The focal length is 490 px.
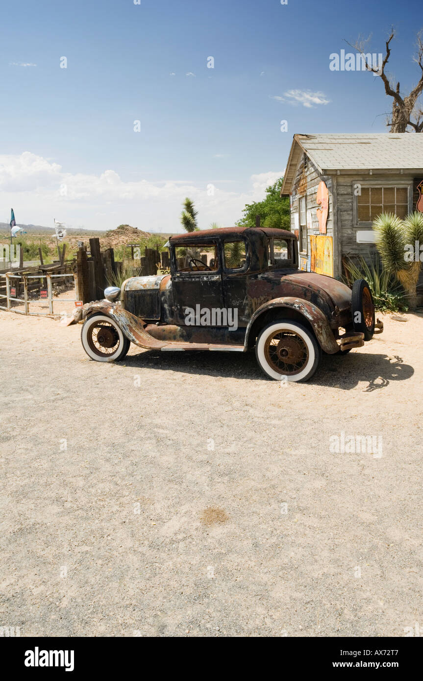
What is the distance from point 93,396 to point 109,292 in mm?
2165

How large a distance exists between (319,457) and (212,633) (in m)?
2.04

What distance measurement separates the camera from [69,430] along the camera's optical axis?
4.80 m

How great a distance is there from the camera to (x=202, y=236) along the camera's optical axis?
21.8 ft

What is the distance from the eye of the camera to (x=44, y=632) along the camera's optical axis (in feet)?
7.66

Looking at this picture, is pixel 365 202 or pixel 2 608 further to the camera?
pixel 365 202

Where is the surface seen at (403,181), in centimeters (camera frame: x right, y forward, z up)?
(460, 1173, 382)

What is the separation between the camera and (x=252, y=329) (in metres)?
6.47

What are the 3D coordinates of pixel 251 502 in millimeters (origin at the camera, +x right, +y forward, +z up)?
(277, 3414, -1136)

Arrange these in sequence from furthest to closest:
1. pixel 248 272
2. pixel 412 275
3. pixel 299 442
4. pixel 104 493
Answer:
1. pixel 412 275
2. pixel 248 272
3. pixel 299 442
4. pixel 104 493

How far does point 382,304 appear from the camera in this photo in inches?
422

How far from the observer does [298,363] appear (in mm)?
6355

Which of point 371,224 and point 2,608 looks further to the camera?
point 371,224

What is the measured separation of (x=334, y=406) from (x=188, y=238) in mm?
3113

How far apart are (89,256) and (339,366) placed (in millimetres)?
8515

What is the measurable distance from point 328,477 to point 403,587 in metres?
1.23

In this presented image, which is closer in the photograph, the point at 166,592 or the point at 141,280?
the point at 166,592

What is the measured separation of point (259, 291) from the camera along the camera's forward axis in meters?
6.42

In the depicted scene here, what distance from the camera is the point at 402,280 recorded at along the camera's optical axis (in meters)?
10.9

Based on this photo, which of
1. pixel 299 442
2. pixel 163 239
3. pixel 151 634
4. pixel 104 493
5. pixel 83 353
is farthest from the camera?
pixel 163 239

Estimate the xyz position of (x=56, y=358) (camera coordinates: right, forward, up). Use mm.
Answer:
(-2540, 7984, -300)

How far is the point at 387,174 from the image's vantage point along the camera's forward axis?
11.6 meters

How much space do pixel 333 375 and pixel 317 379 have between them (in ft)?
1.08
